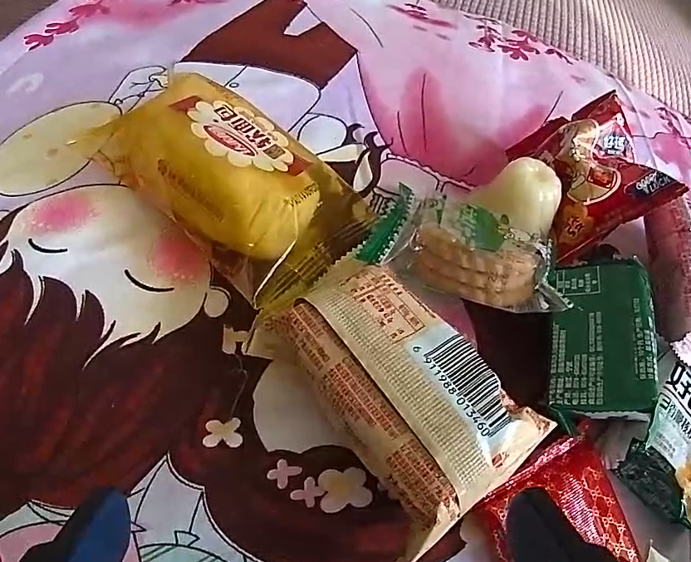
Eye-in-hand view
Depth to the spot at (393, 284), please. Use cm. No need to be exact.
16 centimetres
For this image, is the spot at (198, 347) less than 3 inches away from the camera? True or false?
false
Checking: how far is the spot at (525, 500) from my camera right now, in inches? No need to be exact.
4 inches
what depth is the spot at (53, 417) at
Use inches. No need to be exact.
6 inches
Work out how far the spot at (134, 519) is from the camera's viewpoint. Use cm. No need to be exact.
14 centimetres
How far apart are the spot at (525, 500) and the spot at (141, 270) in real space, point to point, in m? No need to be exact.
0.16 metres
